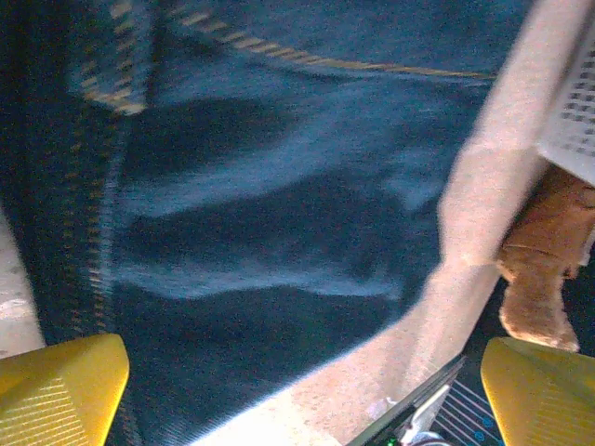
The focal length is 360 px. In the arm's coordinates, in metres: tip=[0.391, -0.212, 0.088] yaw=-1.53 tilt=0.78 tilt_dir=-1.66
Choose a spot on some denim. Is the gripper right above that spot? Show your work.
Denim: at (302, 206)
Going straight down, the gripper lands at: (167, 237)
Error right in the image ≈ 0.043 m
Error up in the image ≈ 0.008 m
Image right, in the arm's axes = (cos(yaw), sin(yaw)) = (cos(-1.53), sin(-1.53)) = (0.041, -0.999)
Image up, in the arm's axes = (-sin(yaw), cos(yaw)) = (0.999, 0.041)
Move = error right · image right + error up · image up = 0.043 · (0.041, -0.999) + 0.008 · (0.999, 0.041) = (0.010, -0.043) m
Goal = tip + move = (0.391, -0.212) + (0.010, -0.043) = (0.401, -0.255) m
Distance to move = √(0.010² + (-0.043)²) = 0.044 m
Lined up (within 0.02 m)? 0.044 ≥ 0.02, so no
